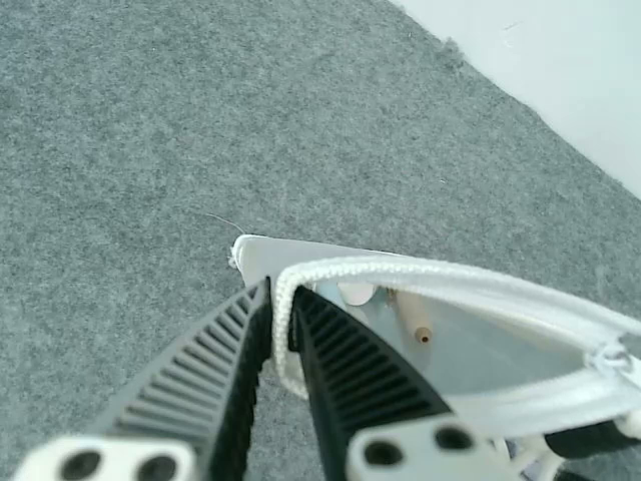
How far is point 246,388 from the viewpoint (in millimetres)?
100

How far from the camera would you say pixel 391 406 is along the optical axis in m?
0.087

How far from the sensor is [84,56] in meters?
0.362

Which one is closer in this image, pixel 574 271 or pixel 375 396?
pixel 375 396

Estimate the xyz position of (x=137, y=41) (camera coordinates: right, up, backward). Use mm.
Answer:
(-154, 173, -383)

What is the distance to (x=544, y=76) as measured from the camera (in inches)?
17.97

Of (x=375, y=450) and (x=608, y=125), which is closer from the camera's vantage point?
(x=375, y=450)

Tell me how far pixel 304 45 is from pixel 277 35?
0.089ft

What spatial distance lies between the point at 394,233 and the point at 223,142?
0.512 feet

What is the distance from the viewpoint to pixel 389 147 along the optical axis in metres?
0.411

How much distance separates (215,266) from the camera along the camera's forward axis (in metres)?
0.315

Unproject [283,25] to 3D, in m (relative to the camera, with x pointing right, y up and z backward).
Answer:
(-0.035, 0.216, -0.443)

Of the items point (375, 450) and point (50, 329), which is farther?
point (50, 329)

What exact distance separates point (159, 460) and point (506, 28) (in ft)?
1.621

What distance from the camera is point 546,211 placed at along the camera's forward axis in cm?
43.0

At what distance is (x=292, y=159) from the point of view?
37.5 centimetres

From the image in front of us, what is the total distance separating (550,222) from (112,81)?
15.74 inches
